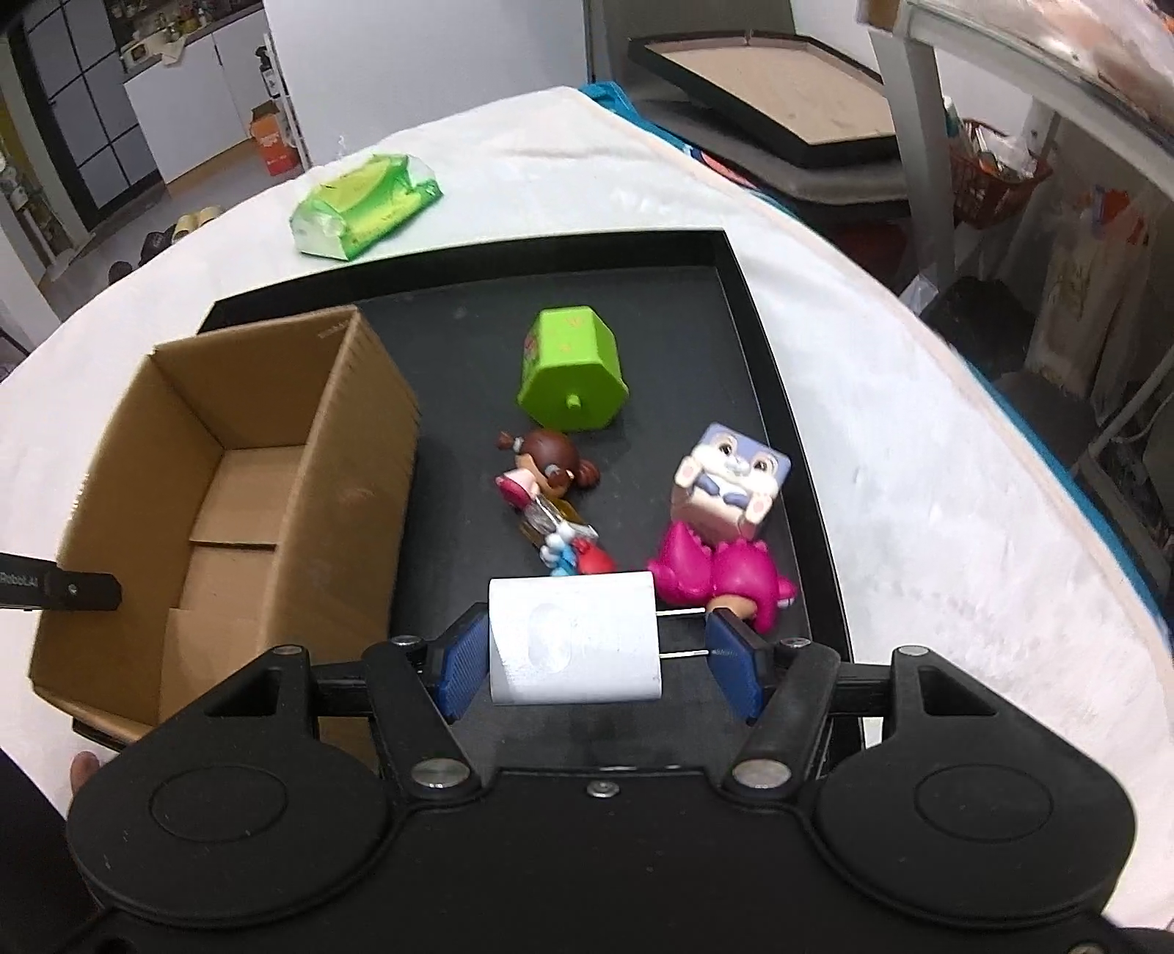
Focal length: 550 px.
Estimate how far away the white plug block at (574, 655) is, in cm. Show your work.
Actual size: about 3.1 cm
Edges: (570, 576), (577, 702)
Size in pixels = sqrt((577 - 570)^2 + (702 - 576)^2) = 126 px
Distance = focal length * actual size / size in pixels = 550 * 3.1 / 126 = 13.5 cm
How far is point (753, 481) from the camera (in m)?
0.241
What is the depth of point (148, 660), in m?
0.216
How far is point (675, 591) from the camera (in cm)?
23.0
